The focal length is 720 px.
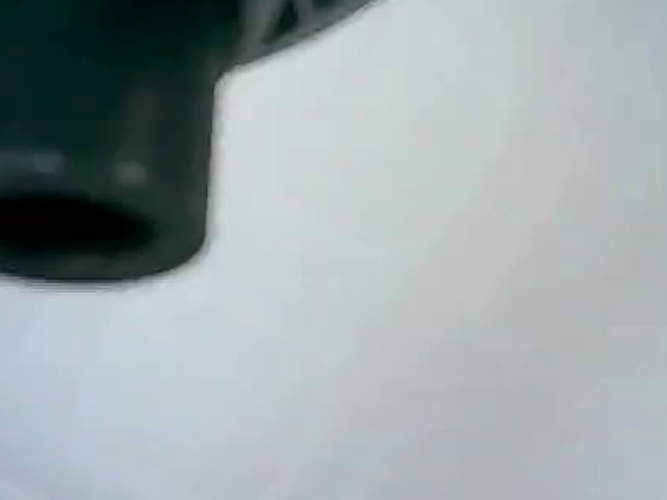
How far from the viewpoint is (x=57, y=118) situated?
0.061m

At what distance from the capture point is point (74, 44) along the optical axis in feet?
0.200

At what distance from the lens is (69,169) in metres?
0.062

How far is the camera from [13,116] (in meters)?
0.061

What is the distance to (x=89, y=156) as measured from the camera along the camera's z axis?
62 millimetres

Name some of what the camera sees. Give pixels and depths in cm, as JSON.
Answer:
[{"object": "black sleeve", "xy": [60, 114], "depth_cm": 6.1}]
